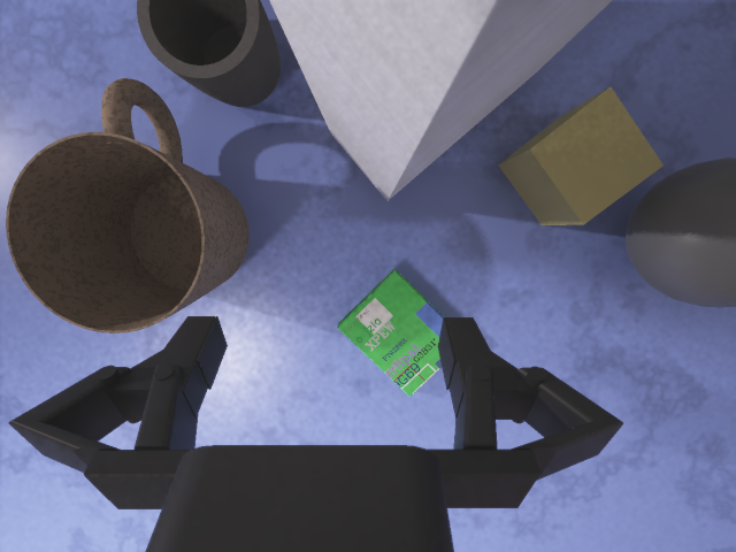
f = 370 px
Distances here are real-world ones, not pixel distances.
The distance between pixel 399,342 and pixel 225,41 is 179 millimeters.
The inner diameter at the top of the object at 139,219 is 74 millimeters.
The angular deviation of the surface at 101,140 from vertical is 4°.
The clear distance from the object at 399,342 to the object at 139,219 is 63 millimeters.
